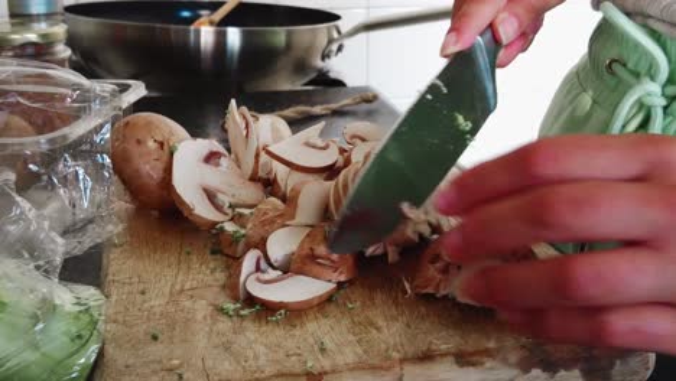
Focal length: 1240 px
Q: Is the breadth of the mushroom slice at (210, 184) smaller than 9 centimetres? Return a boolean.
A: True
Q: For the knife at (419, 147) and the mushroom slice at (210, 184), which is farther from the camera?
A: mushroom slice
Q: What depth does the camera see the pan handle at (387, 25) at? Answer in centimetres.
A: 114.0
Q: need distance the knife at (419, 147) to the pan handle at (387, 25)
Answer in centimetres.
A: 51.5
